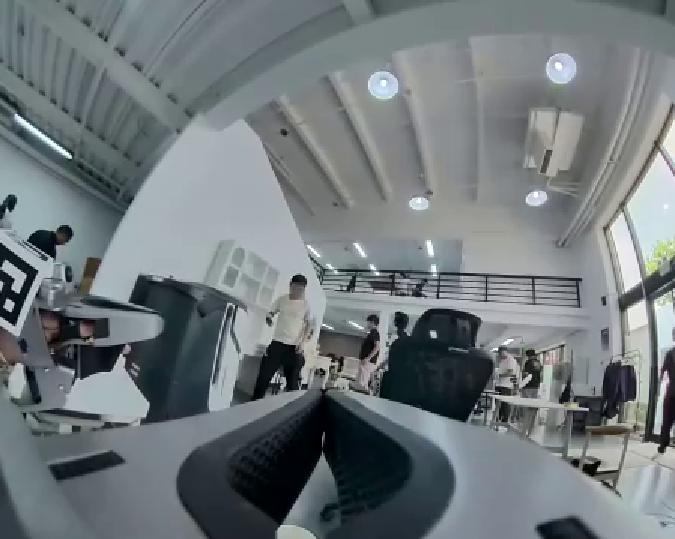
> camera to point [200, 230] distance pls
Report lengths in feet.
7.1
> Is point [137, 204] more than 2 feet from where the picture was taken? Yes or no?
yes
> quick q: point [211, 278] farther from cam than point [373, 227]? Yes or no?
no
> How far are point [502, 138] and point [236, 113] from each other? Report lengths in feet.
17.8
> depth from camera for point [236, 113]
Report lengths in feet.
4.7
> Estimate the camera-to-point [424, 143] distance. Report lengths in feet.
15.7
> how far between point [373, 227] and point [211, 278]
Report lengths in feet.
16.9
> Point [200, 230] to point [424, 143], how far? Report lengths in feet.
16.7
